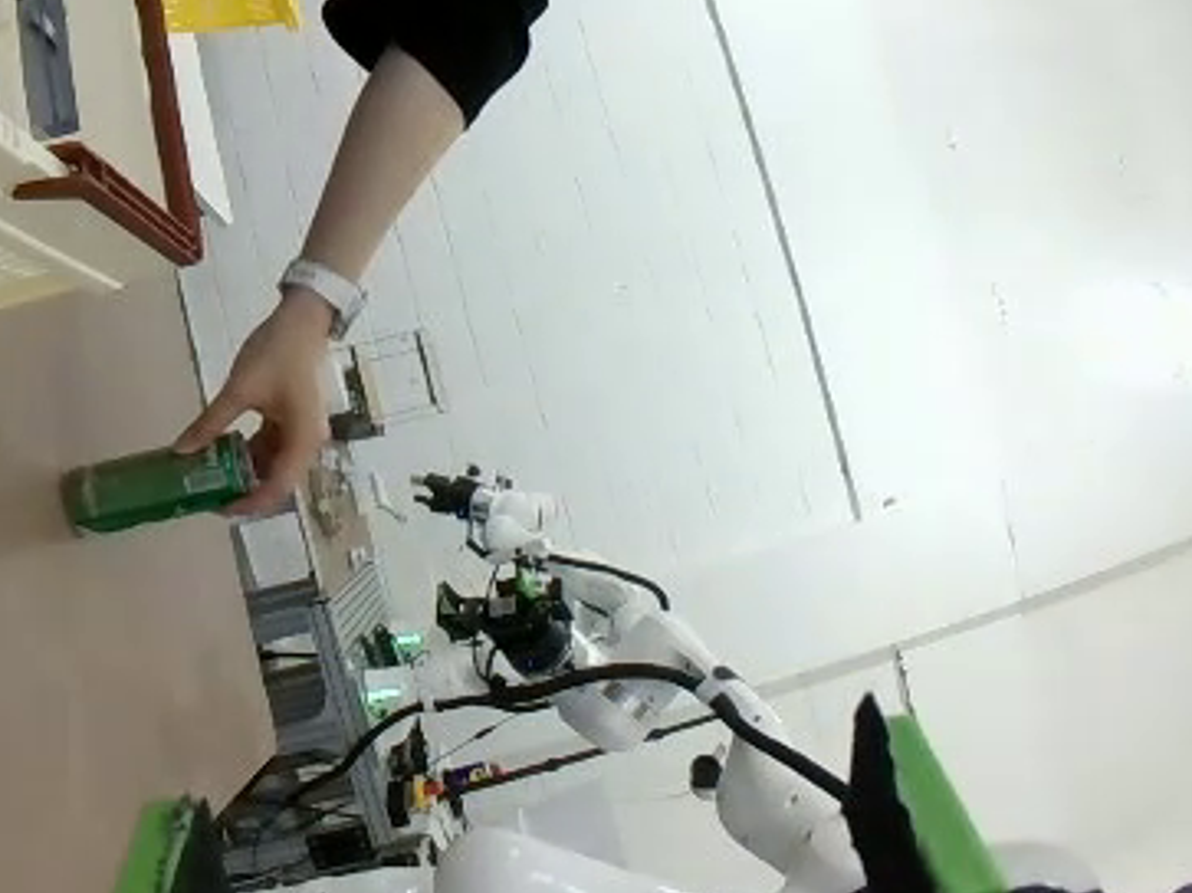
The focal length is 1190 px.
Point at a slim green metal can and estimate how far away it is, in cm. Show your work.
Location: (136, 490)
Opposite edges: (67, 505), (250, 466)
Apparent size = sqrt((250 - 67)^2 + (505 - 466)^2) = 187 px
Actual size ≈ 13.2 cm
Depth = focal length * actual size / apparent size = 1190 * 13.2 / 187 = 84.0 cm
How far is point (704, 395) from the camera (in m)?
4.207
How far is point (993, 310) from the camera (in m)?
4.107
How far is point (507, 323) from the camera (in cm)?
430.1
